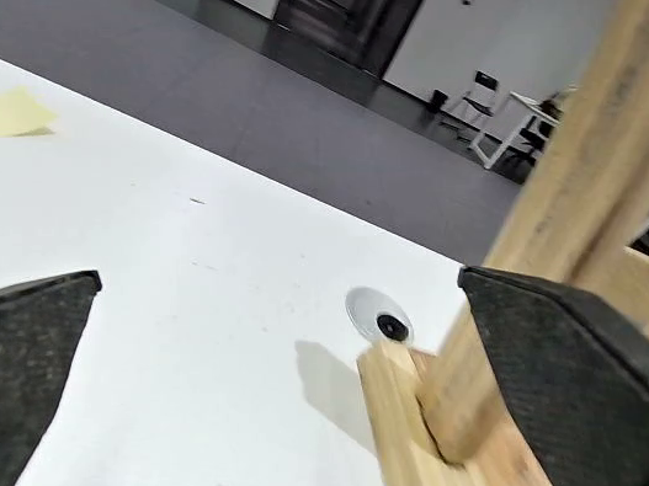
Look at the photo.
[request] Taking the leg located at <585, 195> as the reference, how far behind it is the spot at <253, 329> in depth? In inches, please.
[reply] Depth difference is 3.0 inches.
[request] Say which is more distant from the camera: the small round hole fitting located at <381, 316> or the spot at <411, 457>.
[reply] the small round hole fitting located at <381, 316>
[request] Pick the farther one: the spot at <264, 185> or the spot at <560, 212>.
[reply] That would be the spot at <264, 185>.
